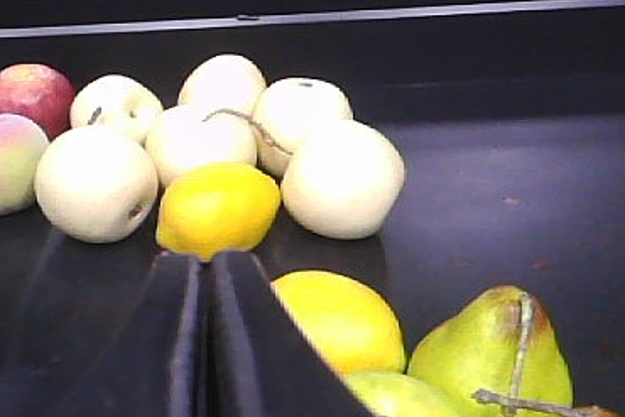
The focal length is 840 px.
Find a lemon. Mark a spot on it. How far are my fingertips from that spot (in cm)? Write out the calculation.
Where the fingertips would meet: at (197, 316), depth ≈ 12.0 cm
Lemon: at (218, 208), depth ≈ 54.3 cm
Ahead = object depth - fingertip depth = 54.3 - 12.0 = 42.3 cm
Right of the fingertips ≈ 1.4 cm
Down from the fingertips ≈ 3.6 cm
Total distance = √(ahead² + right² + down²) = √(42.3² + 1.4² + 3.6²) = 42.5 cm
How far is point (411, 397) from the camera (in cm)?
36.3
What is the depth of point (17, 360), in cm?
50.1
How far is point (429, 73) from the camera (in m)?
0.80
